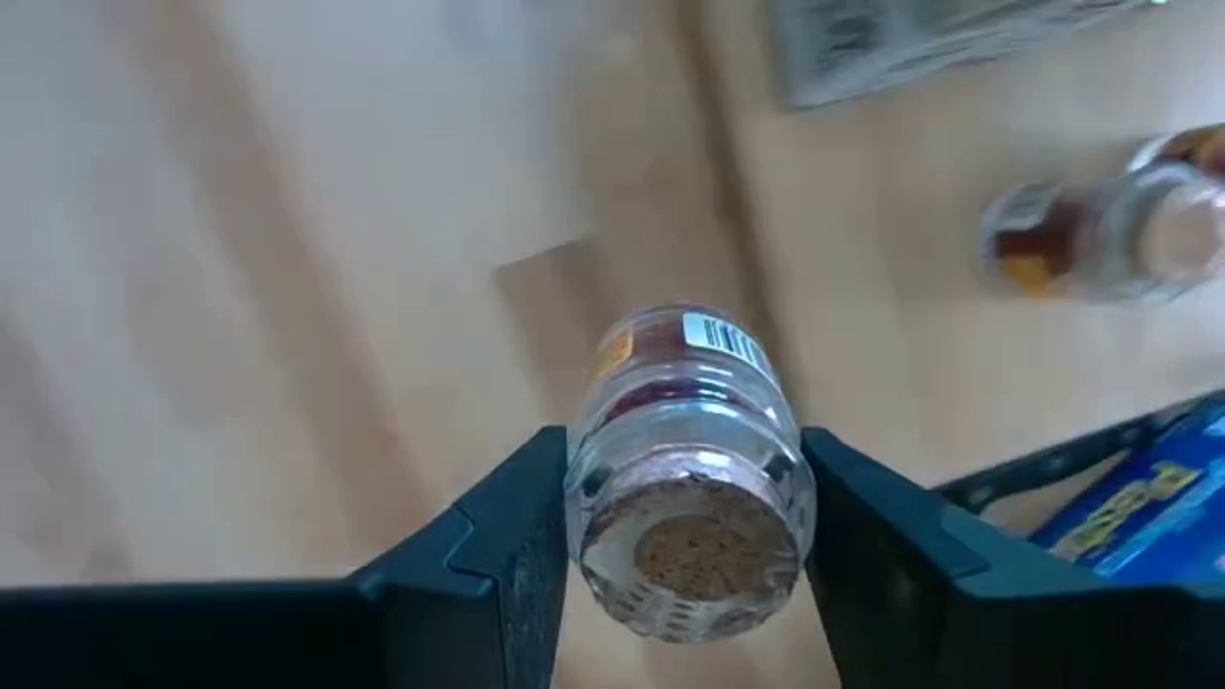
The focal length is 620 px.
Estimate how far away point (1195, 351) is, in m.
0.24
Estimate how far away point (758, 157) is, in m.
0.21
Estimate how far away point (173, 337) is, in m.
0.23
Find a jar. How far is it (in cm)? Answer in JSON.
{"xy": [691, 487], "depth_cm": 7.4}
